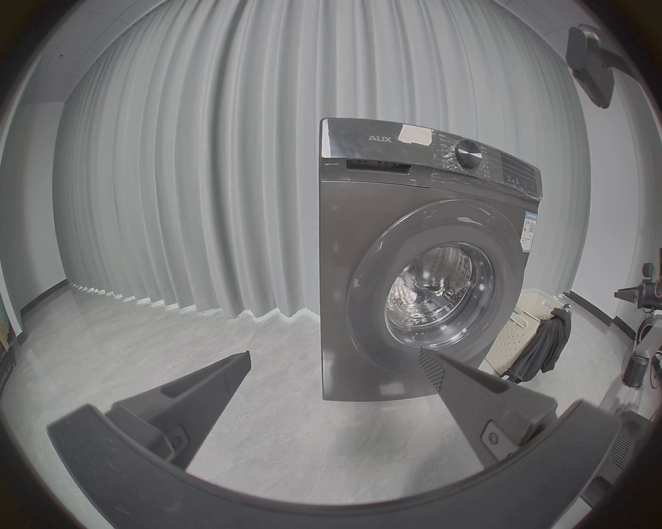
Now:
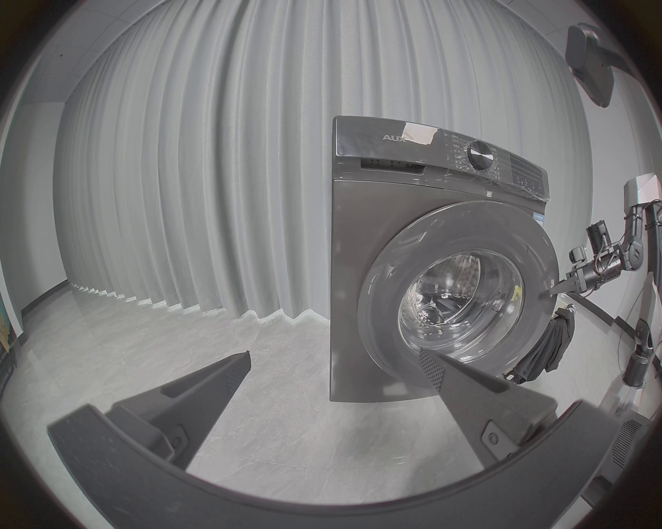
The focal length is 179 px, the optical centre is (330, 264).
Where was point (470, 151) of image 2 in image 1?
[457, 150]
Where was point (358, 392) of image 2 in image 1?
[350, 390]
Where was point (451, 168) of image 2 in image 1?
[438, 167]
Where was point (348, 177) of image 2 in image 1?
[334, 178]
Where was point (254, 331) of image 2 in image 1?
[250, 330]
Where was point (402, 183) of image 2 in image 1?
[388, 183]
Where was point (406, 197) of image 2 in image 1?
[393, 196]
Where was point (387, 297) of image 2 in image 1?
[375, 295]
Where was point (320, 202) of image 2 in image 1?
[315, 203]
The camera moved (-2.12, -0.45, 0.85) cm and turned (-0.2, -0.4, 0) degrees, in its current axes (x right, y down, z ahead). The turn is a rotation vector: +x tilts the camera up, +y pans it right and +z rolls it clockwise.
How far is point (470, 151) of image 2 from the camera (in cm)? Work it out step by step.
Match in image 1: (457, 150)
Lens distortion: too large to triangulate
Estimated depth ≈ 25.9 cm
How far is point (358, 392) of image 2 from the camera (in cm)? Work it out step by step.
Match in image 1: (350, 390)
Lens distortion: too large to triangulate
Estimated depth ≈ 52.4 cm
